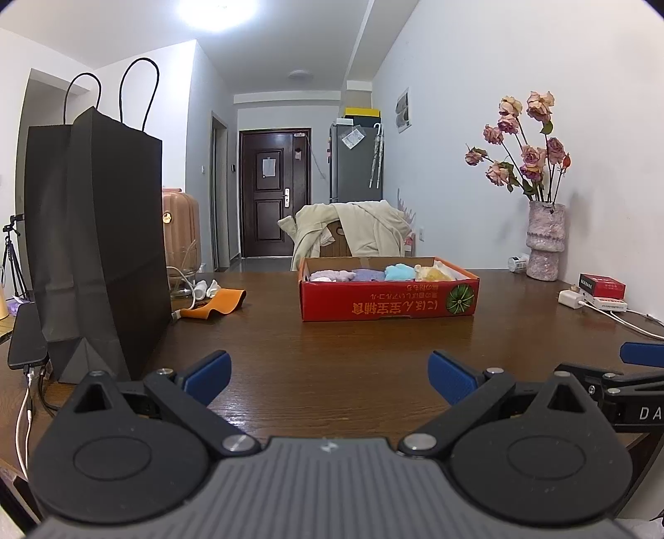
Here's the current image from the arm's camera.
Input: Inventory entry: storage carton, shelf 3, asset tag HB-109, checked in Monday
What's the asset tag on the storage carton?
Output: The storage carton's asset tag is HB-109.
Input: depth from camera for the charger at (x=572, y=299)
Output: 0.528 metres.
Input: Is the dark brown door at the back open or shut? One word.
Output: shut
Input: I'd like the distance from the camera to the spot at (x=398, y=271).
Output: 0.643 metres.
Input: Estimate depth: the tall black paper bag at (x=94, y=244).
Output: 0.250 metres.
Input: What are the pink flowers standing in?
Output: a marbled pink vase
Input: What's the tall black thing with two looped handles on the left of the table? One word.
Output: bag
